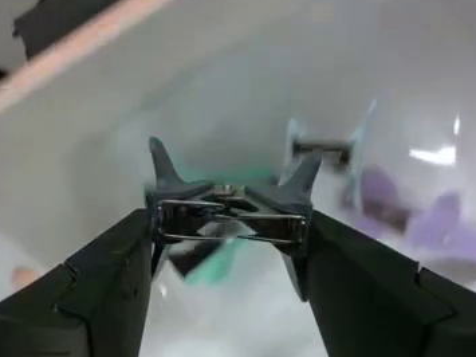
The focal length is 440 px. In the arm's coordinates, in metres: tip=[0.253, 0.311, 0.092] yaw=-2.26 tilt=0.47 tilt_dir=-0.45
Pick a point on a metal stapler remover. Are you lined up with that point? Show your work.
Metal stapler remover: pixel (223, 208)
Going straight down, the gripper lands at: (227, 237)
Gap right in the image ≈ 0.000 m
Gap up in the image ≈ 0.006 m
Image right, in the arm's axes = (cos(yaw), sin(yaw)) = (cos(-2.26), sin(-2.26)) = (-0.636, -0.772)
Image up, in the arm's axes = (-sin(yaw), cos(yaw)) = (0.772, -0.636)
Move = gap right × image right + gap up × image up = 0.000 × (-0.636, -0.772) + 0.006 × (0.772, -0.636) = (0.005, -0.004) m
Target = tip + move = (0.253, 0.311) + (0.005, -0.004) = (0.258, 0.307) m
Distance to move = √(0.005² + (-0.004)²) = 0.006 m
Lined up (within 0.02 m)? 0.006 < 0.02, so yes
